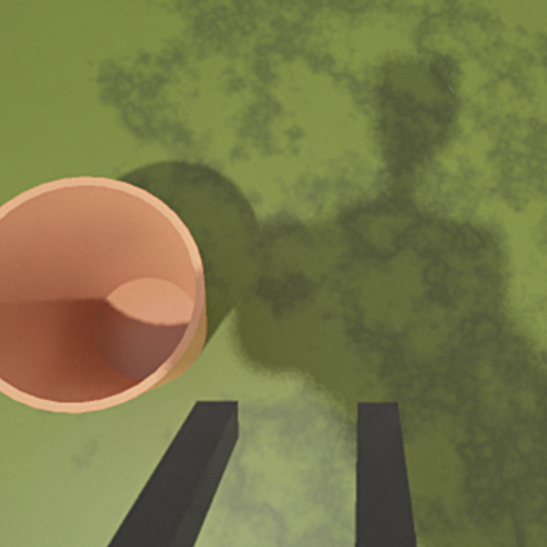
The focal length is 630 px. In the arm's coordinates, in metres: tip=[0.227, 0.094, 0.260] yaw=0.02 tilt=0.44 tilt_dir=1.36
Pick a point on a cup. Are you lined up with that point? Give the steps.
Cup: at (91, 296)
Going straight down, the gripper lands at: (292, 412)
Gap right in the image ~ -0.099 m
Gap up in the image ~ 0.054 m
Image right, in the arm's axes = (cos(yaw), sin(yaw)) = (cos(0.02), sin(0.02)) = (1.000, 0.020)
Image up, in the arm's axes = (-sin(yaw), cos(yaw)) = (-0.020, 1.000)
Move = gap right * image right + gap up * image up = -0.099 * (1.000, 0.020) + 0.054 * (-0.020, 1.000) = (-0.100, 0.052) m
New position = tip + move = (0.227, 0.094) + (-0.100, 0.052) = (0.127, 0.146) m
Distance to move = sqrt((-0.100)**2 + 0.052**2) = 0.113 m
Lined up (within 0.02 m)? 0.113 >= 0.02, so no
